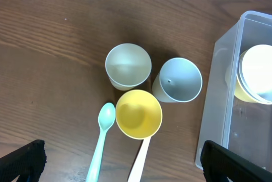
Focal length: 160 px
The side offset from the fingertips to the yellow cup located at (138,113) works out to 3.7cm to the right.
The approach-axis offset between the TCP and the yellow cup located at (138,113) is 21.1cm.
